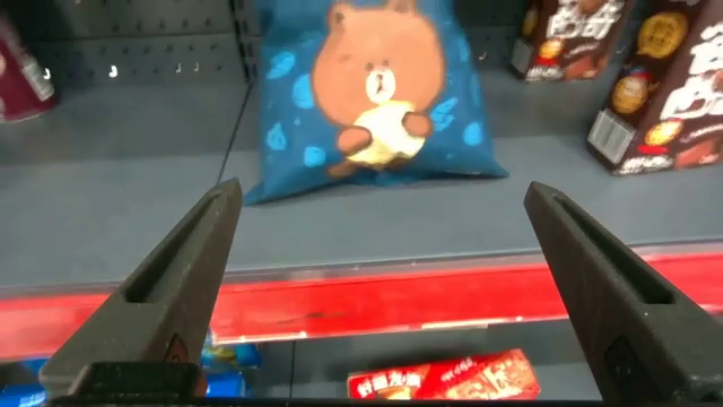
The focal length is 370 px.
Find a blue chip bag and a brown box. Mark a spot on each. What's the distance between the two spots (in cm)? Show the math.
Blue chip bag: pixel (375, 114), depth ≈ 23.7 cm
Brown box: pixel (656, 131), depth ≈ 26.7 cm
Gap in the image plane ≈ 20.5 cm
Depth gap = 26.7 − 23.7 = 3.0 cm
Total distance = √(gap in the image plane² + depth gap²) = √(20.5² + 3.0²) = 20.7 cm
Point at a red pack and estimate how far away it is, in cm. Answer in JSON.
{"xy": [493, 377], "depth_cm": 47.5}
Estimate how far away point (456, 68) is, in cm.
24.1
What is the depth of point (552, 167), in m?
0.303
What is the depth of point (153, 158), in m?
0.324
